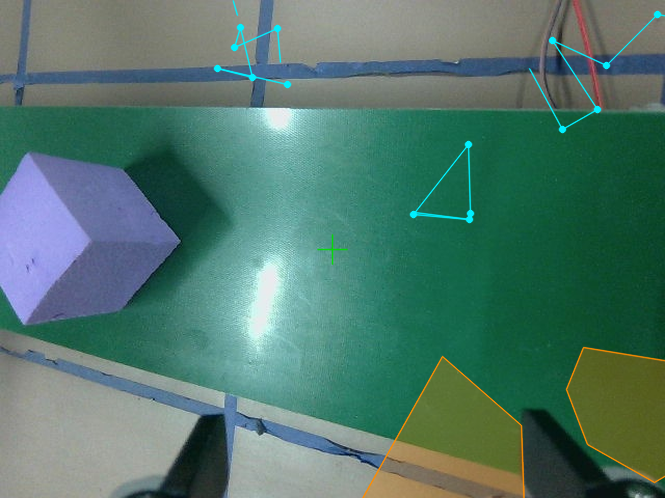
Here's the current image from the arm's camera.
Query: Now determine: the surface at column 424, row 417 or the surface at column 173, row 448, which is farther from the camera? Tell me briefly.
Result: I think the surface at column 173, row 448.
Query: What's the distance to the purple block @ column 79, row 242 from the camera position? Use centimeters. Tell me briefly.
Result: Its depth is about 21.4 centimeters.
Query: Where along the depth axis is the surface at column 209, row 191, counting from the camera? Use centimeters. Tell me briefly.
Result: Close to 25.7 centimeters.
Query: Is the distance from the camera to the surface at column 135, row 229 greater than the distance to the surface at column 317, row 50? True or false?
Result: False.
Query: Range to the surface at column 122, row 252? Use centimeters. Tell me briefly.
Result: That's 23.6 centimeters.
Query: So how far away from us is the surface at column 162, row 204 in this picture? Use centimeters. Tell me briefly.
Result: 26.9 centimeters.
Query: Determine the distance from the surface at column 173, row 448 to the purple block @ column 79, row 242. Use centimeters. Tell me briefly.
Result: Looks like 21.4 centimeters.
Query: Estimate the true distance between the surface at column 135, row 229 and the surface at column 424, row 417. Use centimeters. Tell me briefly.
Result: Roughly 16.7 centimeters.
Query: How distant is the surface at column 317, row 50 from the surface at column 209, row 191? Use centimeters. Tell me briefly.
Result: Just about 12.2 centimeters.
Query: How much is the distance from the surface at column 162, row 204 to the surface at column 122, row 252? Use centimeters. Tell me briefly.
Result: ~4.3 centimeters
